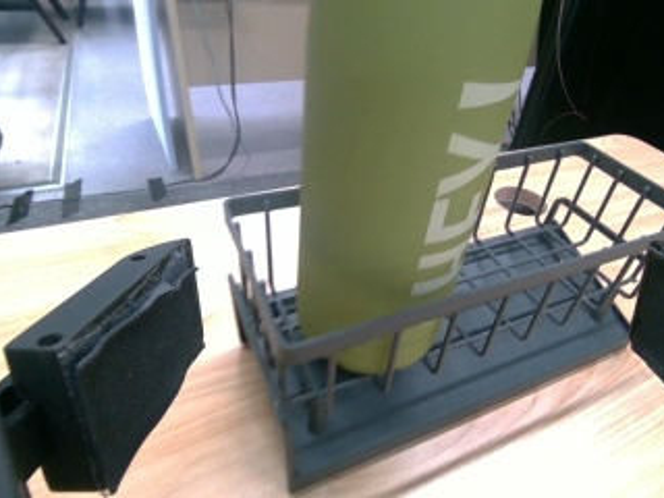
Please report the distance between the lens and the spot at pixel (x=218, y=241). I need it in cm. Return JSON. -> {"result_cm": 34.8}
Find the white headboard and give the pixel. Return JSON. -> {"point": null}
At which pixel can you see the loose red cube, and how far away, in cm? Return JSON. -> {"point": null, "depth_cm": null}
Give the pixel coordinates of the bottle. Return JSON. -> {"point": [401, 177]}
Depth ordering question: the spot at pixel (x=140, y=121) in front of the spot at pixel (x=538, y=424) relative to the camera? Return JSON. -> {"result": false}
